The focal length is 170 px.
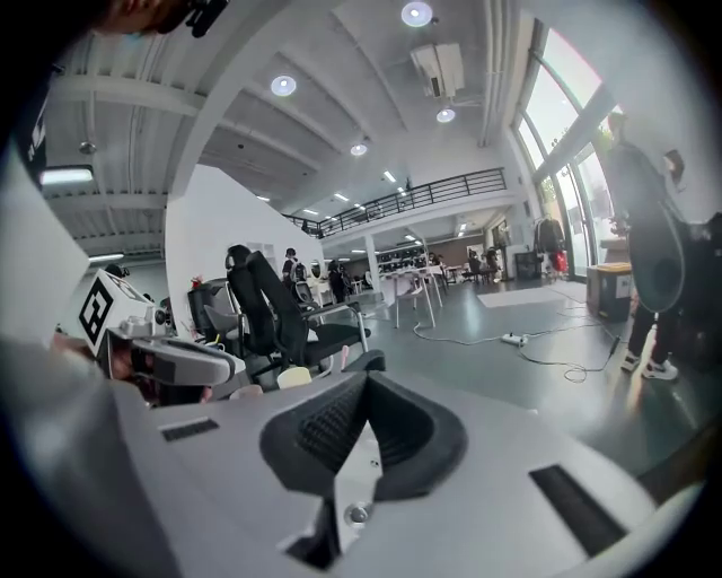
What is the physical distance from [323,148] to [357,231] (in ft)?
10.772

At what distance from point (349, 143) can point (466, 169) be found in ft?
13.132

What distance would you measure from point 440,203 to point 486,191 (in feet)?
5.084

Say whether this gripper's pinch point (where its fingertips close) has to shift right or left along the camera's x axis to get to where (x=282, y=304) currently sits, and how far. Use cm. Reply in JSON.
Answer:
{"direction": "left", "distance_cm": 46.1}

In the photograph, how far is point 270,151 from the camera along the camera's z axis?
423.2 centimetres

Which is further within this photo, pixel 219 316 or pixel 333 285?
pixel 333 285

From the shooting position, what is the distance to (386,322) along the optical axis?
2.658 m

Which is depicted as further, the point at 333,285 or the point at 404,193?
the point at 404,193

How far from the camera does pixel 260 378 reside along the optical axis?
4.356 feet

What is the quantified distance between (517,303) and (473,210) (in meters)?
3.851

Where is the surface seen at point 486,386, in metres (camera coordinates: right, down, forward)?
(0.735, 0.613, 0.841)

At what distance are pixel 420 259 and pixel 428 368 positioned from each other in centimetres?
490.8

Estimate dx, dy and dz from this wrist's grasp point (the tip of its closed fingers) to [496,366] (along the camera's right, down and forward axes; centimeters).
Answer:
(93.9, 51.7, 88.8)

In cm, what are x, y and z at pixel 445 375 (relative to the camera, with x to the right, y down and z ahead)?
(55.0, 62.8, 108.1)

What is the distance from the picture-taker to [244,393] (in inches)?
11.76

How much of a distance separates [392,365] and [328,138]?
6.533 m

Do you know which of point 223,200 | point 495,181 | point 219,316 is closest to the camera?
point 219,316

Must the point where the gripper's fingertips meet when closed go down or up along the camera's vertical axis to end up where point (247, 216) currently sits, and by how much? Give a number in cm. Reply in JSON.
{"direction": "up", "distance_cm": 159.3}

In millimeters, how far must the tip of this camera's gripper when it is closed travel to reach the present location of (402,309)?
3202

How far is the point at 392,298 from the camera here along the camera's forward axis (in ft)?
7.235

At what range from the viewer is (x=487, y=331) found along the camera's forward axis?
1.573m

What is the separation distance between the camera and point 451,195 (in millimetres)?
4773

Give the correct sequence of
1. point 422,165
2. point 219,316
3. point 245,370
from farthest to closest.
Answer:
point 422,165
point 219,316
point 245,370

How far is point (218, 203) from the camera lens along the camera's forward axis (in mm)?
2387

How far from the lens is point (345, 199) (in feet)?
20.090

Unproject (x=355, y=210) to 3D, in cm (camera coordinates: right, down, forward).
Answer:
(-48.8, -307.8, 641.5)

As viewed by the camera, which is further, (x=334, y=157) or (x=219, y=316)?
(x=334, y=157)
